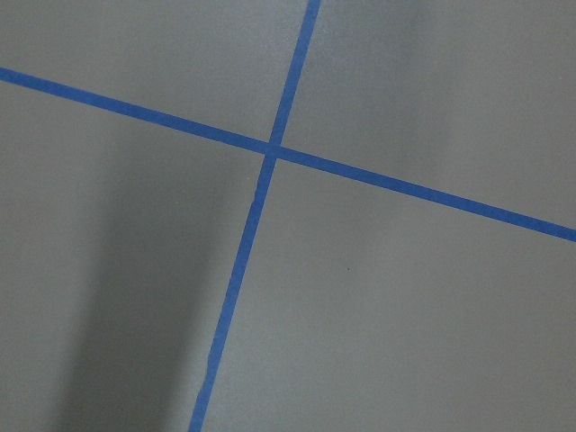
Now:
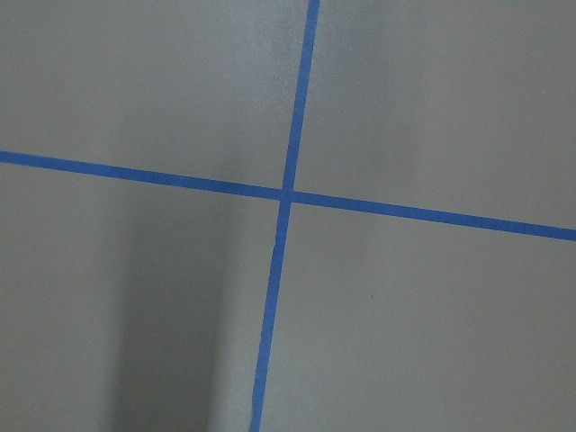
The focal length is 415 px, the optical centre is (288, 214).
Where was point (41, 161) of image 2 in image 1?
[11, 76]
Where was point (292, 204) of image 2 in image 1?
[278, 160]
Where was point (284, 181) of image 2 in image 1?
[272, 134]
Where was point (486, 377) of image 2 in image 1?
[455, 368]
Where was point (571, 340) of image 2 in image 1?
[549, 342]
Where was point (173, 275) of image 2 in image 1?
[140, 219]
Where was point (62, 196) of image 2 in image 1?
[29, 118]
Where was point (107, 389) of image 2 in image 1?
[55, 329]
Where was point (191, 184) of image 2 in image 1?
[171, 124]
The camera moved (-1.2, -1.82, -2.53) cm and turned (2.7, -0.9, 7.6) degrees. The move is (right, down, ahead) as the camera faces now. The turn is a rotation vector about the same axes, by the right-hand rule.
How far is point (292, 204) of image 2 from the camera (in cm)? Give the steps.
Match in image 1: (278, 160)
Lens distortion: small
With the camera's turn undone = (278, 160) rotated by (-2.7, 0.9, -7.6) degrees = (279, 181)
Parallax in y = 181 - 204 = -23 px
Pixels from centre = 181 - 214 = -33 px
Depth = (focal length * move down - pixels from centre * move ahead) / parallax = (415 * (-1.82) - (-33) * (-2.53)) / (-23) = (-755.3 - 83.49) / (-23) = -838.79 / (-23) = 36.5 cm
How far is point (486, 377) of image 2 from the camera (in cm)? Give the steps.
Match in image 1: (455, 368)
Lens distortion: small
With the camera's turn undone = (455, 368) rotated by (-2.7, 0.9, -7.6) degrees = (486, 367)
Parallax in y = 367 - 377 = -10 px
Pixels from centre = 367 - 214 = 153 px
Depth = (focal length * move down - pixels from centre * move ahead) / parallax = (415 * (-1.82) - 153 * (-2.53)) / (-10) = (-755.3 - (-387.09)) / (-10) = -368.21 / (-10) = 36.8 cm
